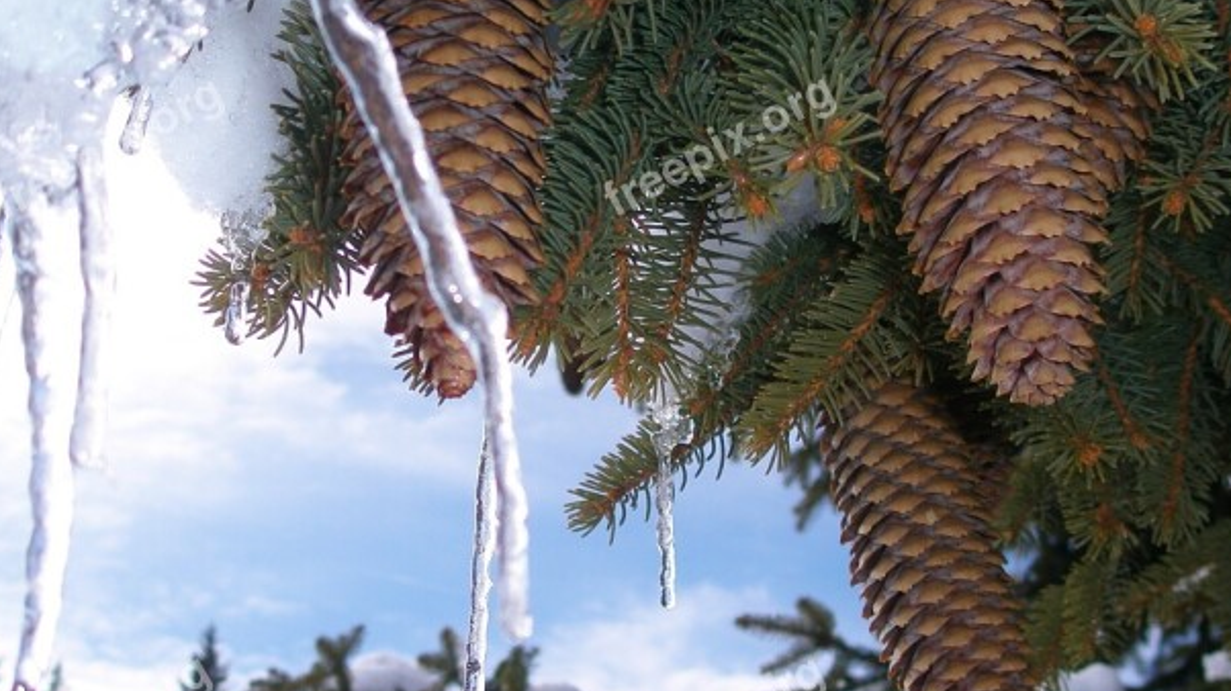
Input: Guess how far the hanging pine cone at (452, 48) is from the lens.
Output: Somewhere near 417 millimeters.
Input: How far should the jaws open to grab the clear ice at (665, 493)?
Output: Roughly 5 millimeters.
Input: If you measured the clear ice at (665, 493) with a tape, what would you get along its longest side?
Output: Estimated 52 millimeters.
